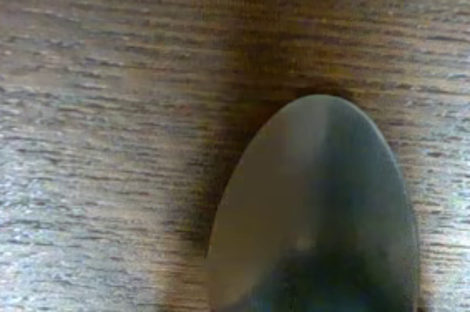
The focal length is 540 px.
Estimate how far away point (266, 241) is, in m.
0.070
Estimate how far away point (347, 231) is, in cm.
6.8
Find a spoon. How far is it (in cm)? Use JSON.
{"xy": [314, 243], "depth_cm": 6.8}
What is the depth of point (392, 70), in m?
0.064
